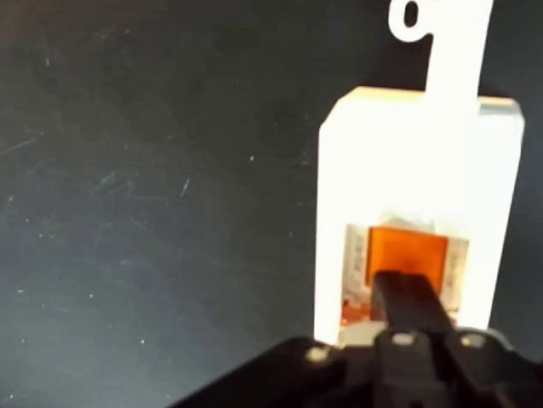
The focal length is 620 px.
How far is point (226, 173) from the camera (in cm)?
22.3
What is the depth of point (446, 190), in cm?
16.9
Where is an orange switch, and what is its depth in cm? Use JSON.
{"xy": [408, 248], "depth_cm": 17.5}
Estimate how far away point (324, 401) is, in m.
0.119
